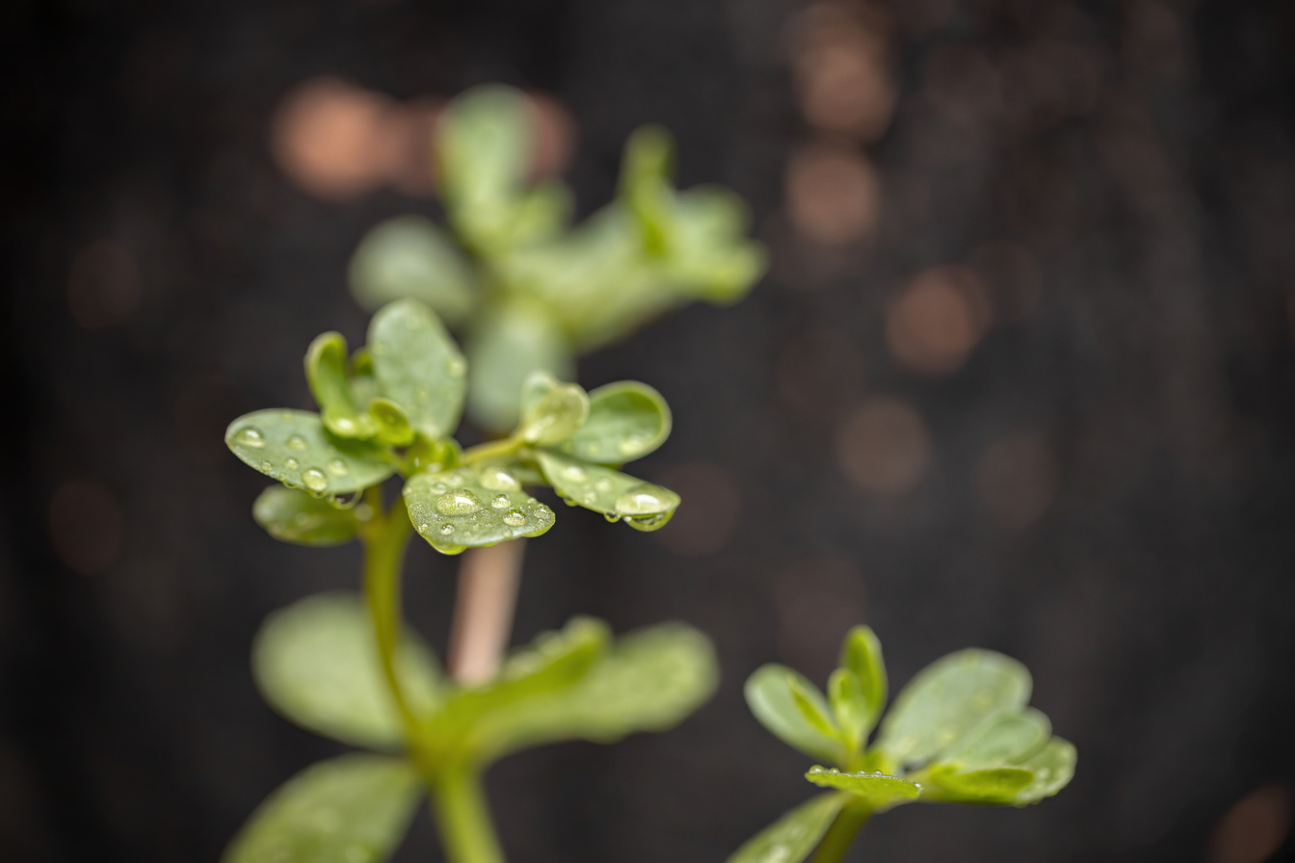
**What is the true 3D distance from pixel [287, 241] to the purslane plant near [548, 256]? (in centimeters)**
~5.7 cm

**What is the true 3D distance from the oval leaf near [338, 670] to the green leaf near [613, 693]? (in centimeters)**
~3.3 cm

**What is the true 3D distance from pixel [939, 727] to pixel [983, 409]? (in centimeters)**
~11.4 cm

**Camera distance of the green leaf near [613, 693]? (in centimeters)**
12.5 cm or so.

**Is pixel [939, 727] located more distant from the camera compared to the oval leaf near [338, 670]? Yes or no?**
No

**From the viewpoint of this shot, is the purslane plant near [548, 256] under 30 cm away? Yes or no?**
Yes

